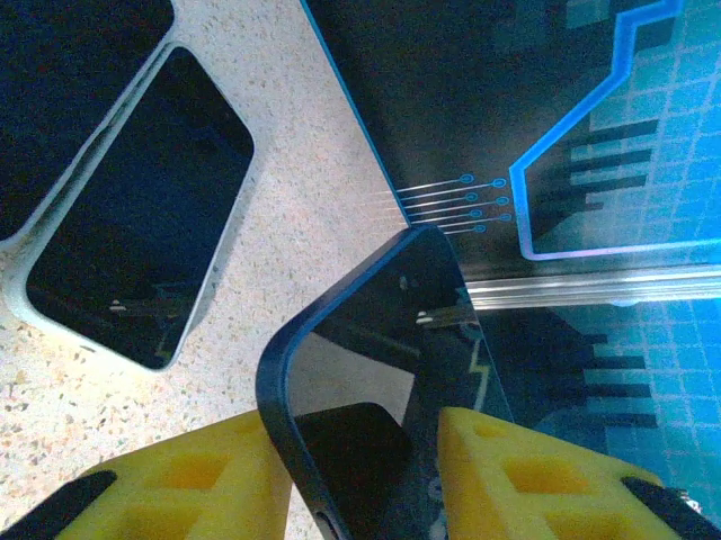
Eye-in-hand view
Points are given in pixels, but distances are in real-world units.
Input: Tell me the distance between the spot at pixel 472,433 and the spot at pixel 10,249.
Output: roughly 15.4 cm
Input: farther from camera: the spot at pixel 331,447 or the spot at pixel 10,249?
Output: That would be the spot at pixel 10,249.
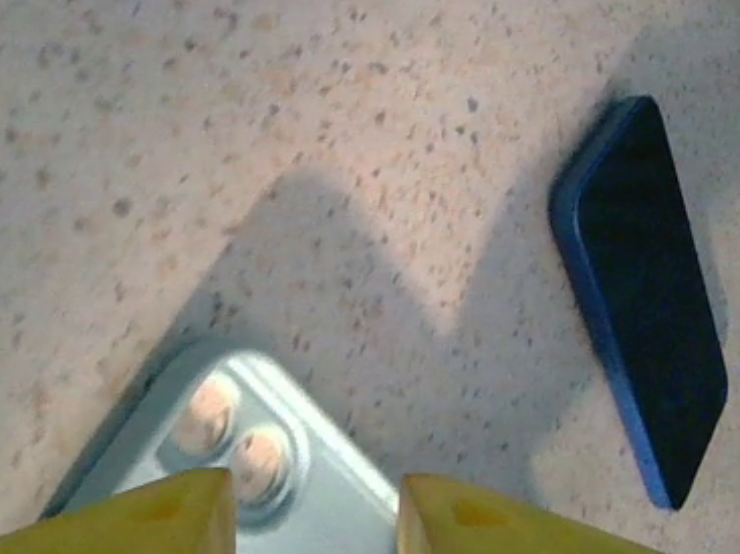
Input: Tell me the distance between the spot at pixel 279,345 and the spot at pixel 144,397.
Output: roughly 3.4 cm
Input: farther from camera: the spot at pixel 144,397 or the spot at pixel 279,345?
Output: That would be the spot at pixel 279,345.
